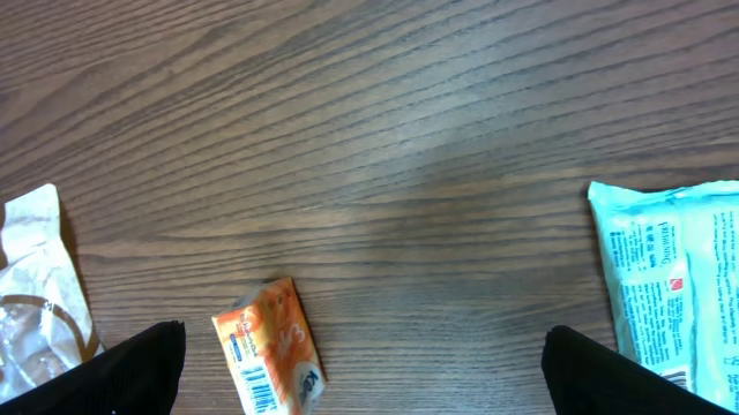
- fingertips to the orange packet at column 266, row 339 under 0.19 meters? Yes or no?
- Yes.
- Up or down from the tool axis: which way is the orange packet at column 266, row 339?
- Down.
